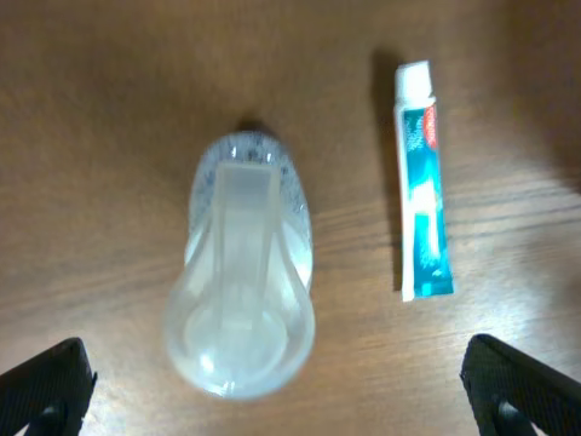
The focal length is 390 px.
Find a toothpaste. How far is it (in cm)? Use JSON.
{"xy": [427, 279], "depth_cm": 25.4}
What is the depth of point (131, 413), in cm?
28.9
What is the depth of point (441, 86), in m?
0.234
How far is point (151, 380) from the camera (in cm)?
28.2
